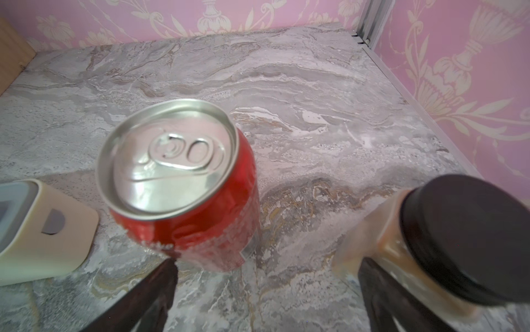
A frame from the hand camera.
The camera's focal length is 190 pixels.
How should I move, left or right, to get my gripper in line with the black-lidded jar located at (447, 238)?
right
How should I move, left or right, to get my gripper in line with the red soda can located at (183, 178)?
left
